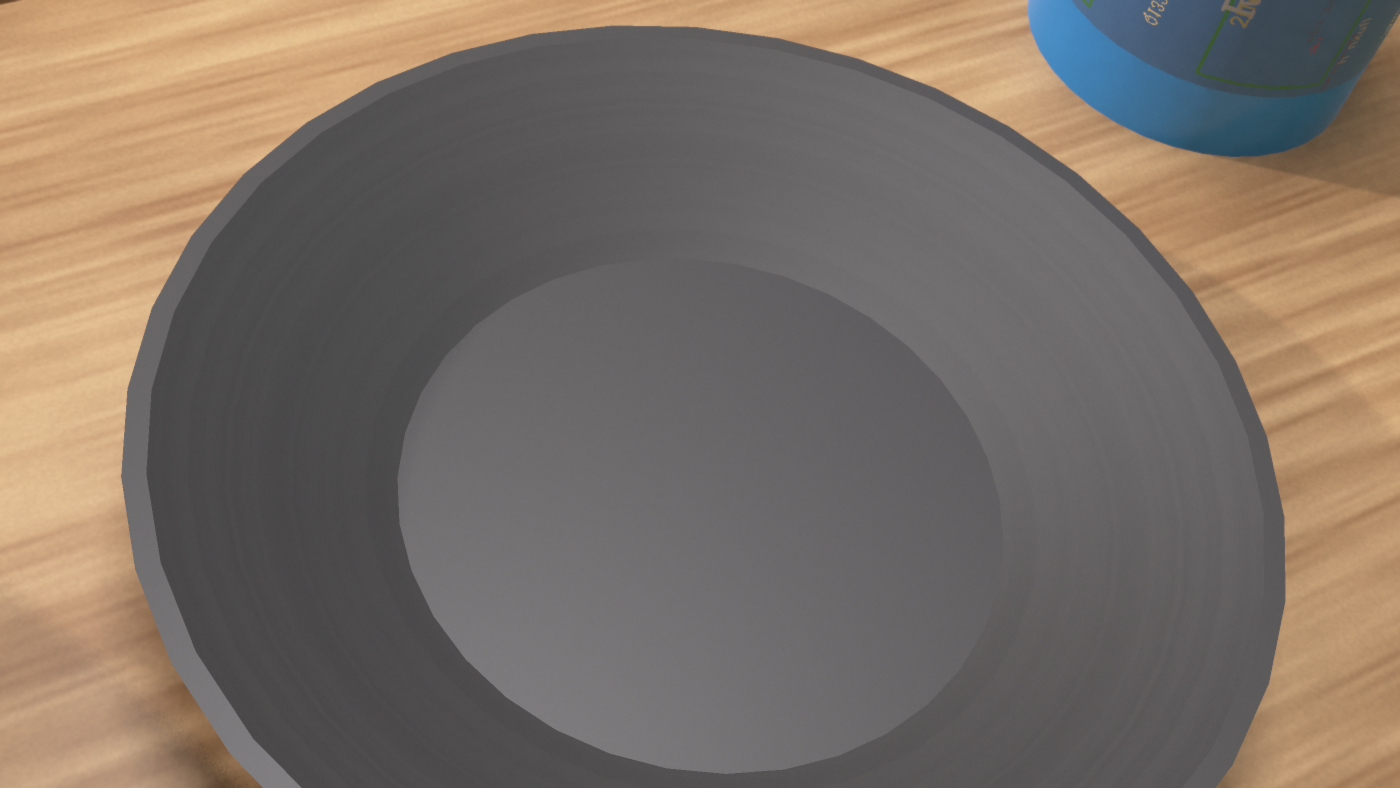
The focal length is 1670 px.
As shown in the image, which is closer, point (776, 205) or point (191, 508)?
point (191, 508)

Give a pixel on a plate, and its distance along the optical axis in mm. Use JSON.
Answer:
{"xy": [695, 443], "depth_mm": 247}

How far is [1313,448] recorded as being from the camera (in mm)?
269

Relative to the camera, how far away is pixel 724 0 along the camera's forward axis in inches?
12.37

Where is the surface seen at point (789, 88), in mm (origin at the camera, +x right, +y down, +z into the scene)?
(15, -50, 273)

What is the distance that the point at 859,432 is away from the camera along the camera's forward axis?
0.252m

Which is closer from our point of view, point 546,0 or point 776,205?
point 776,205

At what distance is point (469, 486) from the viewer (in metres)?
0.236

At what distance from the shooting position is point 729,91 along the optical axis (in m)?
0.273

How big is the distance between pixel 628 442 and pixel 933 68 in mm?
109

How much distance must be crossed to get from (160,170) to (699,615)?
0.380 ft

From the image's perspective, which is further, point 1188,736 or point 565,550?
point 565,550

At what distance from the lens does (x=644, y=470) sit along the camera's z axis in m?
0.243

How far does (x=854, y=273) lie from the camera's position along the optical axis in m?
0.269

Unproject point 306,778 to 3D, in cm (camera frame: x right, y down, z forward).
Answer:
(-4.5, 4.3, 18.9)

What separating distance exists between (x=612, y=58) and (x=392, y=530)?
0.088 metres

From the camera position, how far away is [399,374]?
244 mm

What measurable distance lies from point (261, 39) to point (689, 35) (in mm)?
76
